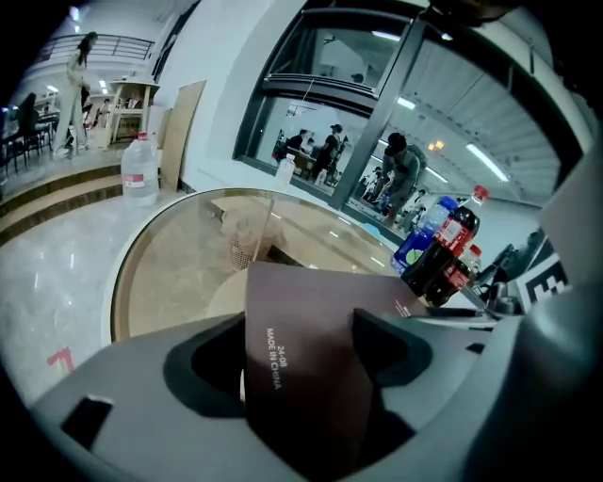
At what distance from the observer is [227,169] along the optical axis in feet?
2.81

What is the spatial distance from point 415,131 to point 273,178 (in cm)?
96.7

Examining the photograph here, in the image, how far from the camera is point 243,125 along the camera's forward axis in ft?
2.83

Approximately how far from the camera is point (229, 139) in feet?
2.84

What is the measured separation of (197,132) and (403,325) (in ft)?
4.59

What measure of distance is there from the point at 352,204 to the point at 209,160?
106.2 centimetres

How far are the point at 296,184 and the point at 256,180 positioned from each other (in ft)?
0.86

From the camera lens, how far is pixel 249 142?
3.295 ft

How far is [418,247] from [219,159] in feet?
4.19

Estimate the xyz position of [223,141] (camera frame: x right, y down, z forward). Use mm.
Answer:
(-567, -753, 840)

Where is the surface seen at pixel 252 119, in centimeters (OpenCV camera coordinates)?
(-37.6, -98.5, 87.7)

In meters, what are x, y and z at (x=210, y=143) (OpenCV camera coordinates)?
(-0.629, -0.700, 0.772)

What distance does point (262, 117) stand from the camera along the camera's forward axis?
0.92 metres

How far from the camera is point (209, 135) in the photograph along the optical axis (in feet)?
2.38

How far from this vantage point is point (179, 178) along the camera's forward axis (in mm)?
1027

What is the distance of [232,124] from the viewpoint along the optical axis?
0.80 meters

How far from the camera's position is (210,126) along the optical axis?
69.4 cm
